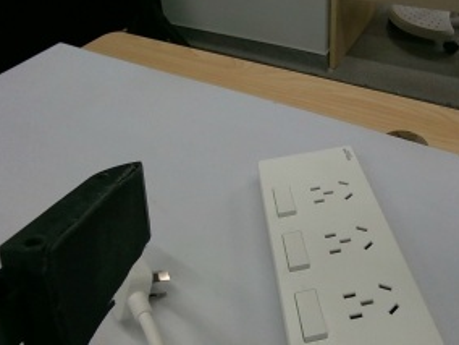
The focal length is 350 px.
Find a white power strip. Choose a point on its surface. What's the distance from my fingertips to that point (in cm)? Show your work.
Where the fingertips would meet: pixel (306, 170), depth ≈ 11.2 cm
White power strip: pixel (349, 292), depth ≈ 21.7 cm
Ahead = object depth - fingertip depth = 21.7 - 11.2 = 10.5 cm
Right of the fingertips ≈ 3.5 cm
Down from the fingertips ≈ 8.1 cm
Distance = √(ahead² + right² + down²) = √(10.5² + 3.5² + 8.1²) = 13.7 cm
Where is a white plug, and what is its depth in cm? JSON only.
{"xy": [133, 292], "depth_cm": 22.0}
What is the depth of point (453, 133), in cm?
37.9
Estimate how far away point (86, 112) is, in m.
0.419
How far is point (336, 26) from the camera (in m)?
1.458
